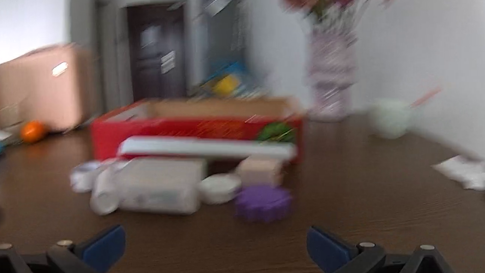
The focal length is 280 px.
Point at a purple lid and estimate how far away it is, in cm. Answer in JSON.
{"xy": [263, 201], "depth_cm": 26.1}
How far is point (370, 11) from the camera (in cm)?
71.3
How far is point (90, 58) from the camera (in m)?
0.744
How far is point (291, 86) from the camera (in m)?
1.717
